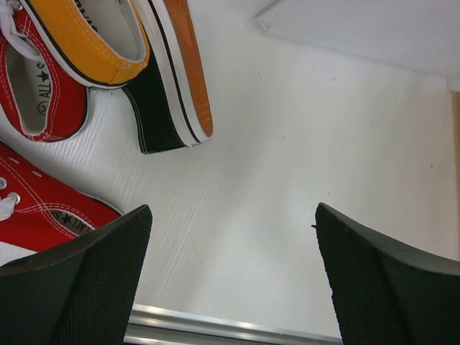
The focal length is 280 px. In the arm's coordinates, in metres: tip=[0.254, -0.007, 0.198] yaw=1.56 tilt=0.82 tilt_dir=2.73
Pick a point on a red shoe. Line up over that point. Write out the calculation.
Red shoe: at (45, 213)
Going straight down, the gripper lands at: (168, 169)
Error right in the picture: about -0.116 m
Error up in the picture: about -0.028 m
Picture right, in the arm's axes = (cos(yaw), sin(yaw)) = (cos(1.56), sin(1.56)) = (0.011, 1.000)
Picture up, in the arm's axes = (-sin(yaw), cos(yaw)) = (-1.000, 0.011)
Move = error right * picture right + error up * picture up = -0.116 * (0.011, 1.000) + (-0.028) * (-1.000, 0.011) = (0.027, -0.116) m
Goal = tip + move = (0.254, -0.007) + (0.027, -0.116) = (0.281, -0.123) m
Distance to move = sqrt(0.027^2 + (-0.116)^2) = 0.119 m
Lined up before the move (within 0.02 m)? 0.119 >= 0.02, so no
